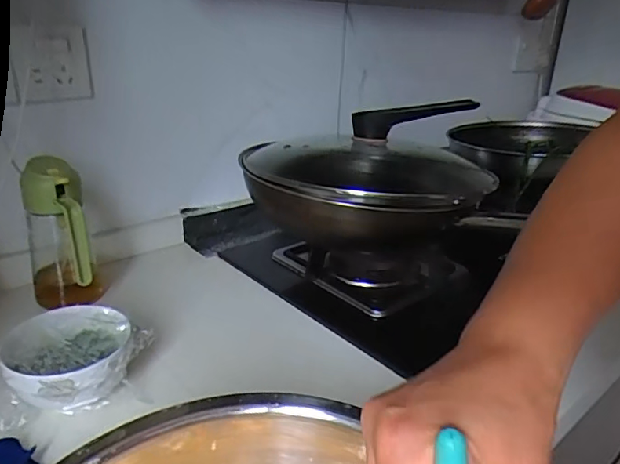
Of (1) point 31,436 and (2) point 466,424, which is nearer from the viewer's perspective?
(2) point 466,424

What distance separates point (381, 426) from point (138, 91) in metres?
0.97

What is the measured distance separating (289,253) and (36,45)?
43.7cm

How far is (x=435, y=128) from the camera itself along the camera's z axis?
669mm

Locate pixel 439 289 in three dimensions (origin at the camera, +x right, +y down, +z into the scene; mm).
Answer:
(175, 78, 683)

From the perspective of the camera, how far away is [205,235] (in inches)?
33.62

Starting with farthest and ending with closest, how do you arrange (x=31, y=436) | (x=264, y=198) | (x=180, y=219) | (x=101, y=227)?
1. (x=180, y=219)
2. (x=101, y=227)
3. (x=264, y=198)
4. (x=31, y=436)

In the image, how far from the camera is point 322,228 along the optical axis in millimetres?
574

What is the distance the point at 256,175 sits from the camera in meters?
0.60

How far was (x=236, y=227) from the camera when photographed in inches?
35.92

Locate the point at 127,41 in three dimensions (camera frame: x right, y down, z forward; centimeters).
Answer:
(-32.5, -34.0, 89.8)

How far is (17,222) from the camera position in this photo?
0.67 m

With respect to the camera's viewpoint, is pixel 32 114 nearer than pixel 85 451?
No

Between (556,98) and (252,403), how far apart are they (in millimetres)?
1125

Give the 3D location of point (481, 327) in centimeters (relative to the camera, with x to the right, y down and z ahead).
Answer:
(8.7, 4.8, 25.6)

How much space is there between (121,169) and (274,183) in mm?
799

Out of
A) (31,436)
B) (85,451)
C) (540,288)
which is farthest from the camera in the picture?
(31,436)

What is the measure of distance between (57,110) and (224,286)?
331mm

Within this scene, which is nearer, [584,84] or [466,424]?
[466,424]

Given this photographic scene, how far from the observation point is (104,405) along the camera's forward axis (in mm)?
469

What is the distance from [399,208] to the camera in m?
0.54

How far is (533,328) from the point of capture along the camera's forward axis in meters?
0.24

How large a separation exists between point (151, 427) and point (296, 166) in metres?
0.43
